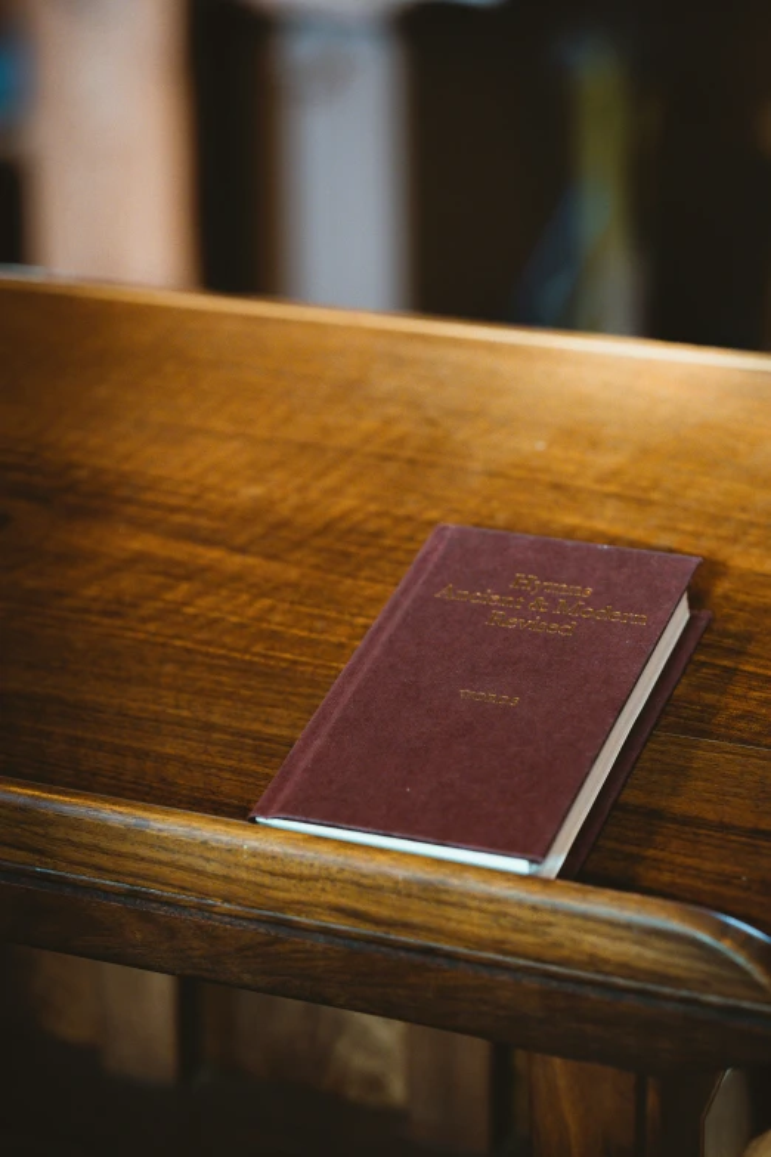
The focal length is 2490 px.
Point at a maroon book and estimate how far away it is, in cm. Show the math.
Position in the image: (495, 704)
Opposite edges: (287, 828), (694, 562)
Size in the image = √((694 - 287)² + (828 - 562)²) = 486 px
Actual size ≈ 18.1 cm
Distance from the camera = focal length · actual size / size in the image = 2490 · 18.1 / 486 = 92.7 cm
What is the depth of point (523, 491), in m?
1.103
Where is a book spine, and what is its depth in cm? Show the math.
Position in the image: (356, 670)
Opposite edges: (253, 817), (448, 525)
Size in the image = √((448 - 253)² + (817 - 525)²) = 351 px
Actual size ≈ 13.7 cm
Distance from the camera = focal length · actual size / size in the image = 2490 · 13.7 / 351 = 97.2 cm
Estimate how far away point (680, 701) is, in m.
0.950
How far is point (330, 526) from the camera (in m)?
1.091
